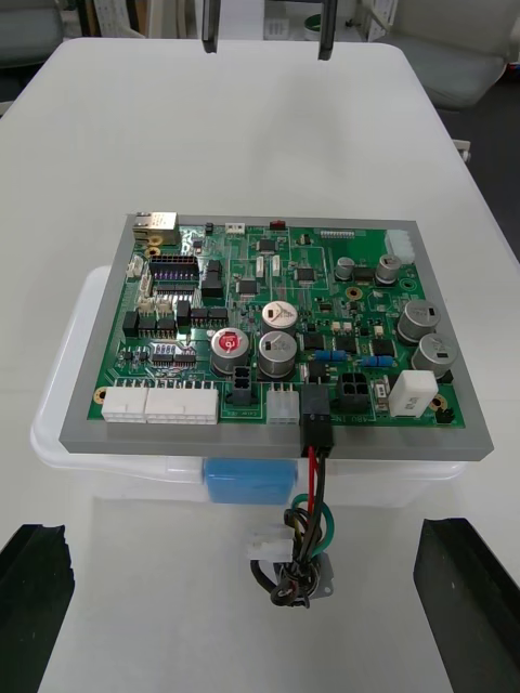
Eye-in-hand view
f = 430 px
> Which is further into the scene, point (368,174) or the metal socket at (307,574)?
point (368,174)
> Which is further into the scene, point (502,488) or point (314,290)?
point (502,488)
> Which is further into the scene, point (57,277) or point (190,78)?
point (190,78)
